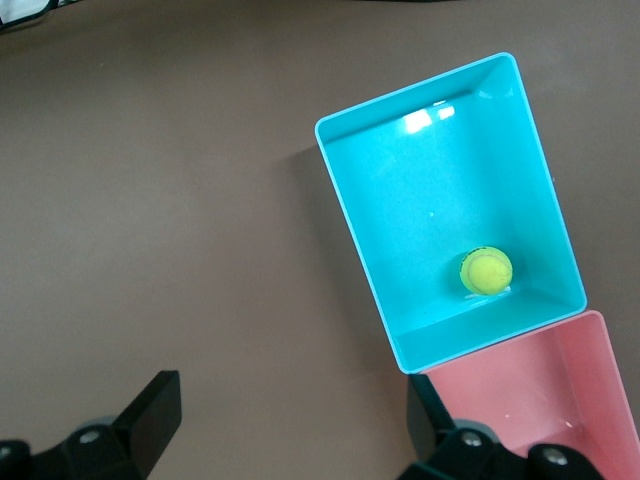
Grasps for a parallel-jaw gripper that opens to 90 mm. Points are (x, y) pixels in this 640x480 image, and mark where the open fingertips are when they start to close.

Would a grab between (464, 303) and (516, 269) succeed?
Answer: No

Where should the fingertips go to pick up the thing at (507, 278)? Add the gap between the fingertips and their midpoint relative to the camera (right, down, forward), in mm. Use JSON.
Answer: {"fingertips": [[483, 299], [484, 240]], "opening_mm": 82, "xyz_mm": [221, 39, 526]}

